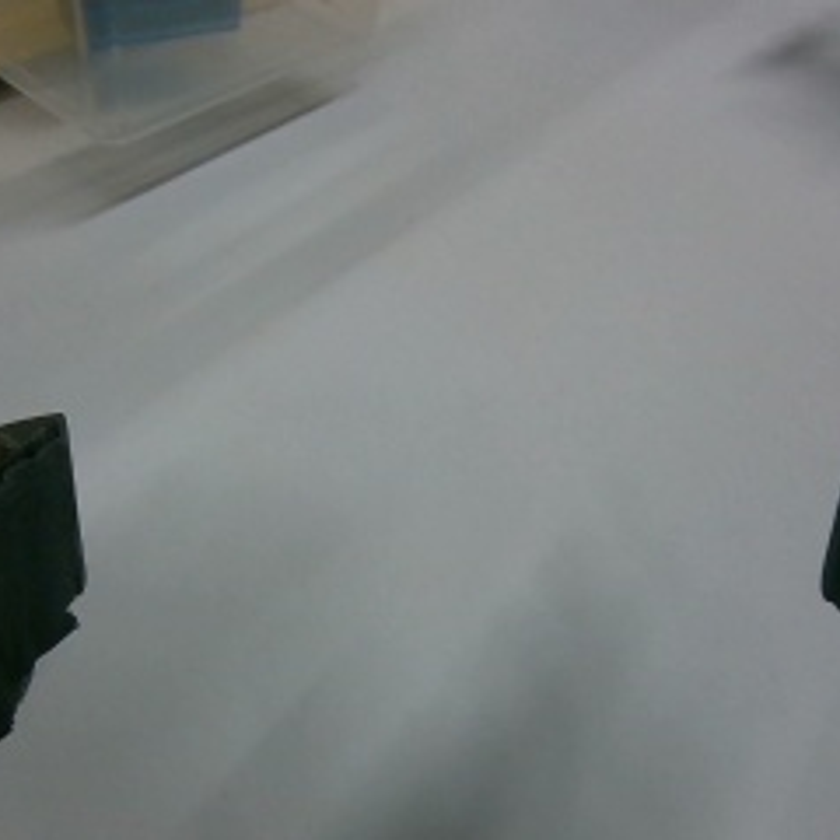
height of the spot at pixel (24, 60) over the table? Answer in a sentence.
Its height is 0.037 m.
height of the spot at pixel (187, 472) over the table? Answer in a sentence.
Its height is 0.000 m.
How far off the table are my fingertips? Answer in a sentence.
The drop is 0.052 m.
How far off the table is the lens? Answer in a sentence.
The camera is at 0.142 m.
